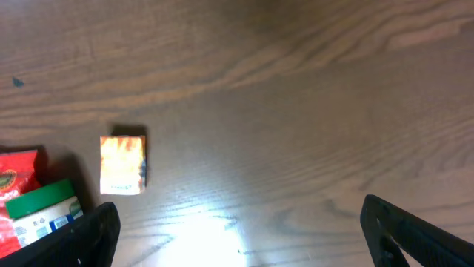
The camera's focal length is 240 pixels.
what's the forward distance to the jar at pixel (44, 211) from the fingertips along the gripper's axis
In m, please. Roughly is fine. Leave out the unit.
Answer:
0.14
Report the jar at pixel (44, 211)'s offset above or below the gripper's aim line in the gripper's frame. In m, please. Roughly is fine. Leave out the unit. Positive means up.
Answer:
-0.12
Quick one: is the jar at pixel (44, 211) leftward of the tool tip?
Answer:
Yes.
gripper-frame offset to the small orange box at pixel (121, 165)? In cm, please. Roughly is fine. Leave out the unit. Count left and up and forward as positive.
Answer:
[+14, -9, +18]
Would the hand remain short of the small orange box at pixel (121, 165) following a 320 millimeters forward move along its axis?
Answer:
No.
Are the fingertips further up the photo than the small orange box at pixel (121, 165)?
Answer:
No.
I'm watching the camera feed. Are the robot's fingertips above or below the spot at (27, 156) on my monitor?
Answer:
Below.
